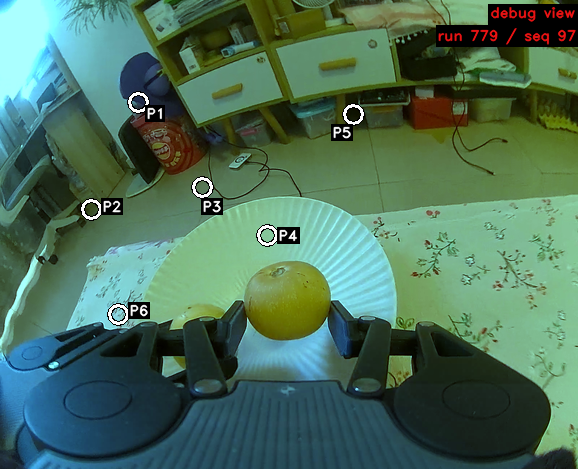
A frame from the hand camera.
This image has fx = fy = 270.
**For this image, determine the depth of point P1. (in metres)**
0.880 metres

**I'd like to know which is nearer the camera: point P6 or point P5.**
Point P6

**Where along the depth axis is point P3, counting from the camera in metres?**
1.036 metres

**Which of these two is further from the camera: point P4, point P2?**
Point P2

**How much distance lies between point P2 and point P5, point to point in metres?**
1.654 metres

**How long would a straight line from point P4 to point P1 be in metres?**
1.048 metres

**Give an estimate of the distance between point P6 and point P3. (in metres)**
0.840 metres

